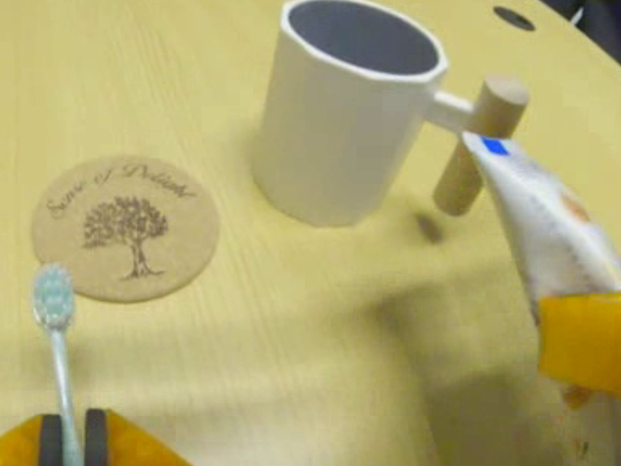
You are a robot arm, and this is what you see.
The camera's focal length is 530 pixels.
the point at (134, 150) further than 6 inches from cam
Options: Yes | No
Yes

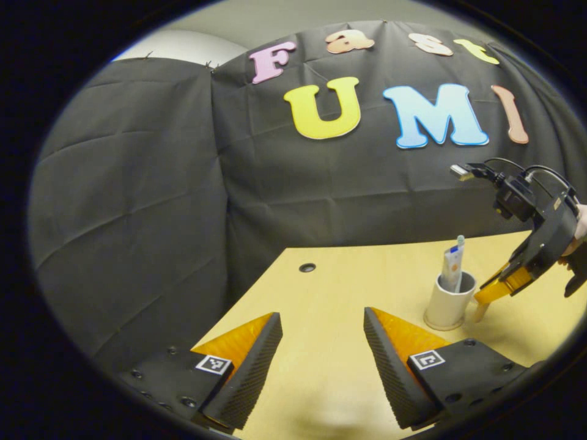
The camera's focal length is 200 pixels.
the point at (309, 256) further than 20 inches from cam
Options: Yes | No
Yes

